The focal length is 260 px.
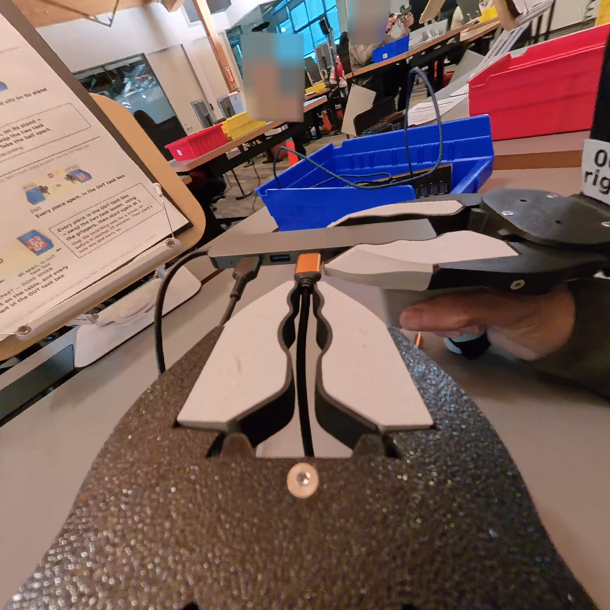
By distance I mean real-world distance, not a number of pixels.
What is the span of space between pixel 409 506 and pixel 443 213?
0.161m

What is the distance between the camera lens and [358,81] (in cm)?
301.2

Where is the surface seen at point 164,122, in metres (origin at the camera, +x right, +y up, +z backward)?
(-1.219, 1.586, -2.224)

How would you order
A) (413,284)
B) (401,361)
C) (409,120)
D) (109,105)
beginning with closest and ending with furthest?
(401,361) < (413,284) < (109,105) < (409,120)

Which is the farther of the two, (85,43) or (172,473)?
(85,43)

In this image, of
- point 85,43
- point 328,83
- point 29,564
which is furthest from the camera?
point 85,43

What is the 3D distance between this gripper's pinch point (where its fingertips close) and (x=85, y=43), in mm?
8016

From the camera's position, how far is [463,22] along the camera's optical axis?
3.224 m

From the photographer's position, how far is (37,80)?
1.068ft

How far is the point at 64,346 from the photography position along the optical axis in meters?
0.463

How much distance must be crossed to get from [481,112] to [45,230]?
2.317ft

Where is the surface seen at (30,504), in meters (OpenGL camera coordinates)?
(-0.265, -0.192, -0.247)

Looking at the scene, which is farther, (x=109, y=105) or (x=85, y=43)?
(x=85, y=43)

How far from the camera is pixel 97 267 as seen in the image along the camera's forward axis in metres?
0.331

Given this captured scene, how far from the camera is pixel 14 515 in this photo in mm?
243

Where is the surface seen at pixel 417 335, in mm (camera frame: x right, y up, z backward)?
(108, -29, -245)

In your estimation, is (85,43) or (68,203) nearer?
(68,203)

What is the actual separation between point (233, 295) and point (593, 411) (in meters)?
0.237

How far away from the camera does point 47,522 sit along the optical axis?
0.749 ft

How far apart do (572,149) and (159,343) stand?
58.4cm

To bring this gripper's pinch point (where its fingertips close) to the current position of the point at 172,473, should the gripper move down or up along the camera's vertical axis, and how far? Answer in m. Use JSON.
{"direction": "down", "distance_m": 0.046}

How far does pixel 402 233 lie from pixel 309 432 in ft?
0.400

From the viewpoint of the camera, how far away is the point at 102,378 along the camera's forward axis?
358 mm

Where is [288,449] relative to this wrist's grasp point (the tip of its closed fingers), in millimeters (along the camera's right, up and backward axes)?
(-13, -128, -66)

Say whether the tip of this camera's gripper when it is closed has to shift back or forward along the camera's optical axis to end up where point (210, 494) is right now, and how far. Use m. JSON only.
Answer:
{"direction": "back", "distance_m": 0.096}

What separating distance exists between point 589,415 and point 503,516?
0.620 feet

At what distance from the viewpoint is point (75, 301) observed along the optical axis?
311 mm
